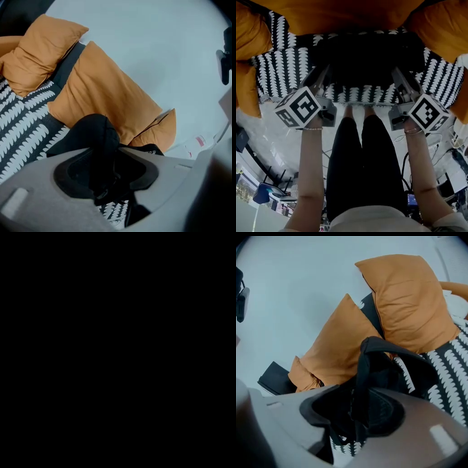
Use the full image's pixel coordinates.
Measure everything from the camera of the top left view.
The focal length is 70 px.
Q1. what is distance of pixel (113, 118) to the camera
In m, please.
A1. 0.294 meters, roughly.

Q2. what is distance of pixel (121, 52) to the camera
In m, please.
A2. 0.323 meters, roughly.

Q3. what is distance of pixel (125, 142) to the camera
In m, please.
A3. 0.407 meters, roughly.

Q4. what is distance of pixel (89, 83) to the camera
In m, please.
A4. 0.226 meters, roughly.

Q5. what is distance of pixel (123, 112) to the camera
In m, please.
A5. 0.290 meters, roughly.

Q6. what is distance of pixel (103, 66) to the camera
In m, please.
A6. 0.217 meters, roughly.

